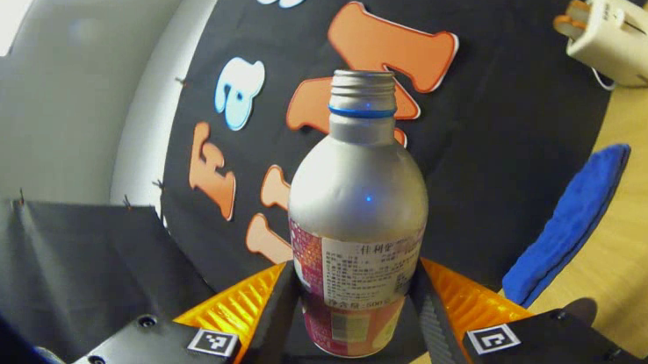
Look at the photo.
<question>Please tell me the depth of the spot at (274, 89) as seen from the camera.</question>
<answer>61.5 cm.</answer>
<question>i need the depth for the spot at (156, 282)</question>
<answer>74.2 cm.</answer>
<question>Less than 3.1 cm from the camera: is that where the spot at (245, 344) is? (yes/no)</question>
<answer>No.</answer>
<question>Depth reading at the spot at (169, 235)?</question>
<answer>99.5 cm.</answer>
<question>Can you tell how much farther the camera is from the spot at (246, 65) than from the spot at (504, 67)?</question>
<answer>29.1 cm.</answer>
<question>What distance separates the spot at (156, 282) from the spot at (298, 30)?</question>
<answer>94.1 cm.</answer>
